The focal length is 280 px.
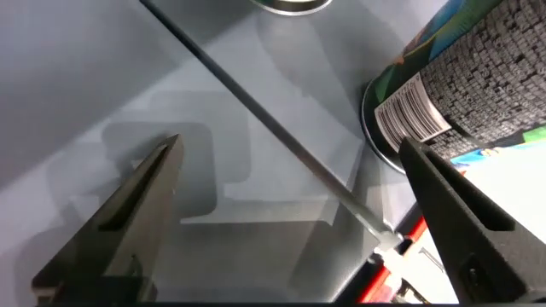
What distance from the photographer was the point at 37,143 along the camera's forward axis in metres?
0.13

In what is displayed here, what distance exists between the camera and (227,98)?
5.87 inches

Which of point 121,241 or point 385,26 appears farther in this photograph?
point 385,26

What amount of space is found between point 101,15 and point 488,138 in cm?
19.3

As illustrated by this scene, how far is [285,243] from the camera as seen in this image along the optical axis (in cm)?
13.0

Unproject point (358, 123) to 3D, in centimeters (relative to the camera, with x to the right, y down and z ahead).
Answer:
(4.7, -1.9, 15.3)

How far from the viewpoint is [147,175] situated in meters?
0.10

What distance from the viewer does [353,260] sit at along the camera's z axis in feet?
0.43

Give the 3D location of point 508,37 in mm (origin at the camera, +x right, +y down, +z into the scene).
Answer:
(65, -33, 77)

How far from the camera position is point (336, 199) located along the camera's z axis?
139mm

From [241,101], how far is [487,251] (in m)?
0.12

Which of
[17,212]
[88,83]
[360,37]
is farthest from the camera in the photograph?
[360,37]

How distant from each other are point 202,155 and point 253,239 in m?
0.05

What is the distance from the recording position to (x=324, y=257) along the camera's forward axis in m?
0.13

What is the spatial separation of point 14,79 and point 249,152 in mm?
121

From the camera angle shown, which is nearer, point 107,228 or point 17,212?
point 107,228

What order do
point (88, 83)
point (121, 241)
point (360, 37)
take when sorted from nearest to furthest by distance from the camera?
1. point (121, 241)
2. point (88, 83)
3. point (360, 37)

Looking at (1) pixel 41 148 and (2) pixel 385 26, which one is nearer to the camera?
(1) pixel 41 148

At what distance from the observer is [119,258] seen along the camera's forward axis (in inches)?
2.80

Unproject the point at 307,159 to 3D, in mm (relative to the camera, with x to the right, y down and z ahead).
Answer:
(18, 1, 144)

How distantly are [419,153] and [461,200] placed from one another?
2.7 cm

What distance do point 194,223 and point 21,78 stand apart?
11.3 cm

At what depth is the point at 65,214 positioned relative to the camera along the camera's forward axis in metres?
0.12
